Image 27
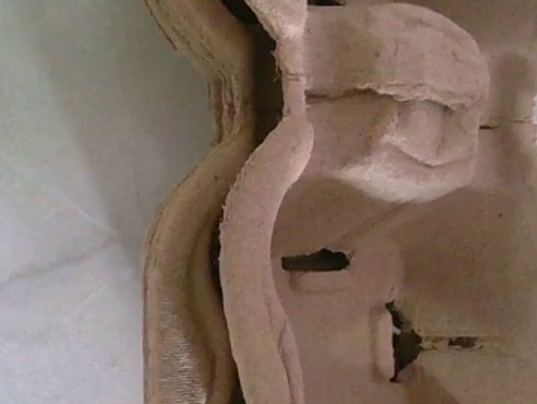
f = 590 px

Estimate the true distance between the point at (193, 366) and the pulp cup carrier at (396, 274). The distance of the point at (193, 366) from the pulp cup carrier at (396, 274) is about 70 mm.
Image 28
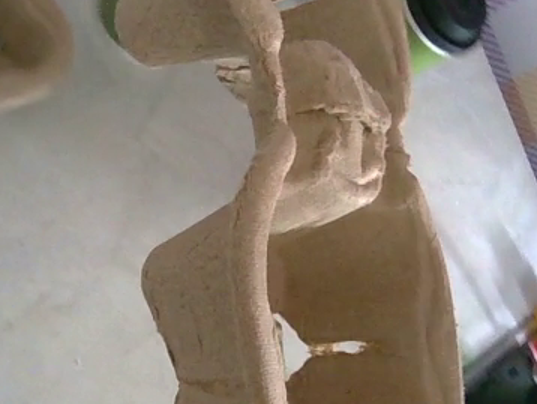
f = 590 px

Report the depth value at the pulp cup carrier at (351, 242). In camera coordinates, the pulp cup carrier at (351, 242) has a depth of 164 mm.
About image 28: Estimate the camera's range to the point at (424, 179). The z-distance from the camera to the point at (424, 179) is 608 mm.
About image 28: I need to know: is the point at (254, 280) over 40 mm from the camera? yes
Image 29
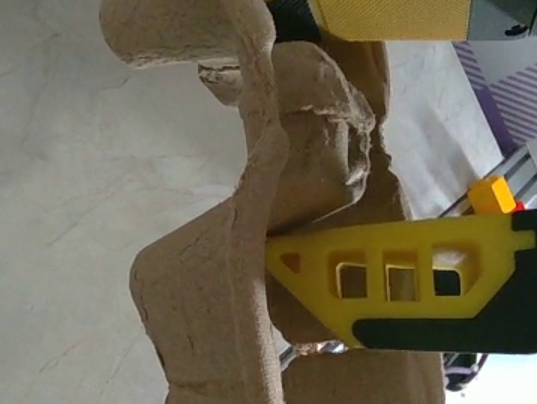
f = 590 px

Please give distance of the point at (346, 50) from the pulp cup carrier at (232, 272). Going straight from the point at (346, 50) to the pulp cup carrier at (232, 272) covers 94 mm.
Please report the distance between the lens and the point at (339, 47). By my estimate, the point at (339, 47) is 165 mm from the camera.
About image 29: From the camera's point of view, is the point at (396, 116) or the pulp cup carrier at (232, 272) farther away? Of the pulp cup carrier at (232, 272) and the point at (396, 116), the more remote from the camera is the point at (396, 116).
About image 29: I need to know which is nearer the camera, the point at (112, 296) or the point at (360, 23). Looking at the point at (112, 296) and the point at (360, 23), the camera sits closer to the point at (360, 23).
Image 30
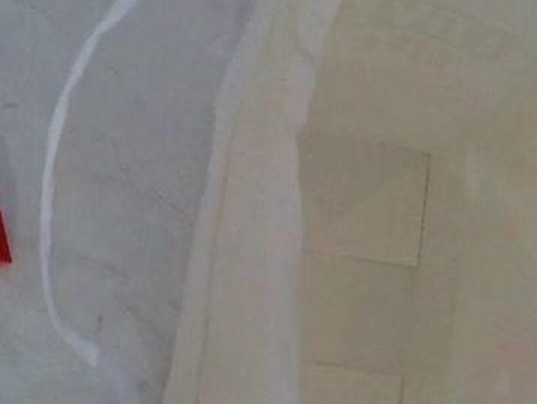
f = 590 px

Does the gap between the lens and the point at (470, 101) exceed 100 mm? yes
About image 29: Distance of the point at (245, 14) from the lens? The distance from the camera to the point at (245, 14) is 104 mm.
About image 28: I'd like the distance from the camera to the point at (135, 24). Measured from the camera, the point at (135, 24) is 136 mm away.
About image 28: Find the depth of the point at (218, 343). The point at (218, 343) has a depth from the camera of 103 mm.
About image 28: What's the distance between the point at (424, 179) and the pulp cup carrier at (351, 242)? The pulp cup carrier at (351, 242) lies at a distance from the point at (424, 179) of about 465 mm.
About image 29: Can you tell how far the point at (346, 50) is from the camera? The camera's distance to the point at (346, 50) comes out to 165 mm.
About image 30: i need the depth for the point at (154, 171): Looking through the camera, the point at (154, 171) is about 344 mm away.
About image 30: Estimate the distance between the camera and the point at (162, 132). The range from the camera to the point at (162, 132) is 350 mm.
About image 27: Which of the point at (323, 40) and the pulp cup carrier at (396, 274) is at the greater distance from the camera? Between the pulp cup carrier at (396, 274) and the point at (323, 40), the one that lies farther from the camera is the pulp cup carrier at (396, 274).
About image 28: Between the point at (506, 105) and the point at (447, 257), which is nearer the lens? Measured from the camera, the closer of the point at (447, 257) and the point at (506, 105) is the point at (447, 257).
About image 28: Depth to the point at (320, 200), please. Looking through the camera, the point at (320, 200) is about 130 mm away.
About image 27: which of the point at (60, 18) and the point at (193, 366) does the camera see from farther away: Of the point at (60, 18) and the point at (193, 366), the one with the larger depth is the point at (60, 18).
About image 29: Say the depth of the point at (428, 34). By my estimate, the point at (428, 34) is 167 mm from the camera.
